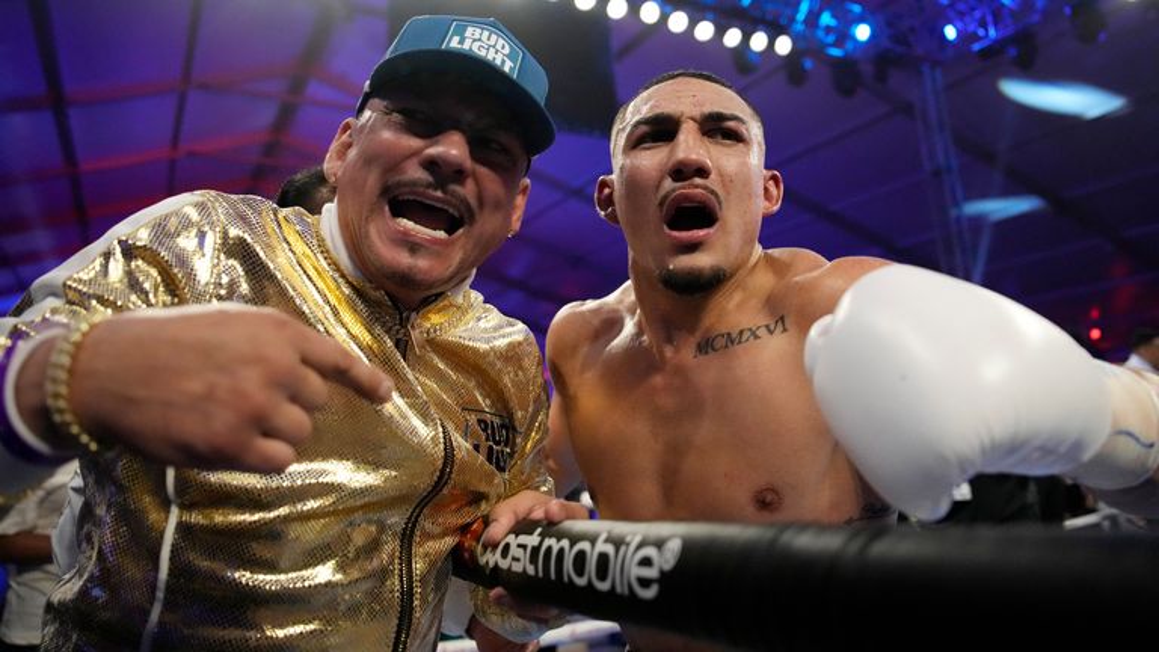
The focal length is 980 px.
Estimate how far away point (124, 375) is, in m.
0.635
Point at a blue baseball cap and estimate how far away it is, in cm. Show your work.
Position in the image: (476, 64)
Opposite edges: (394, 38), (547, 95)
Apparent span = sqrt((547 - 394)**2 + (95 - 38)**2) = 163 px
Physical span ~ 16.5 cm
Distance from the camera = focal length * physical span / apparent span = 980 * 16.5 / 163 = 99.2 cm
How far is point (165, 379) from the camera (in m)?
0.631
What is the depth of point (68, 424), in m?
0.643
